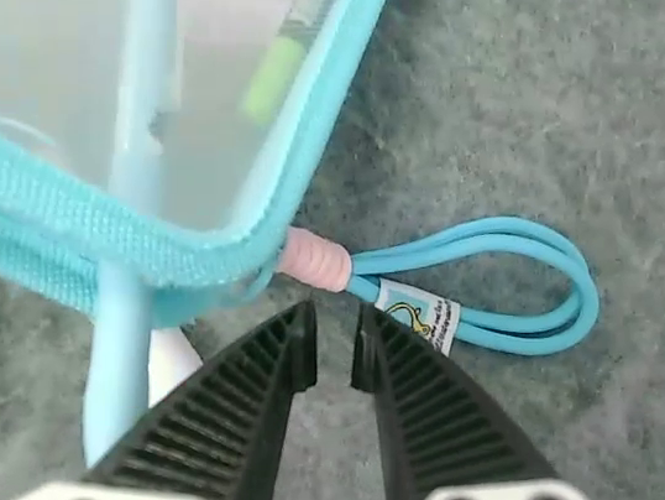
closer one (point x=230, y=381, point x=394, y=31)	point x=230, y=381
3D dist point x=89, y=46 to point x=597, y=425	21.3 cm
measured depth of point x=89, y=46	18.8 cm
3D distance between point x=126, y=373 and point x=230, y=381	2.3 cm
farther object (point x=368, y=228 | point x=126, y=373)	point x=368, y=228
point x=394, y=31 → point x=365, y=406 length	13.2 cm
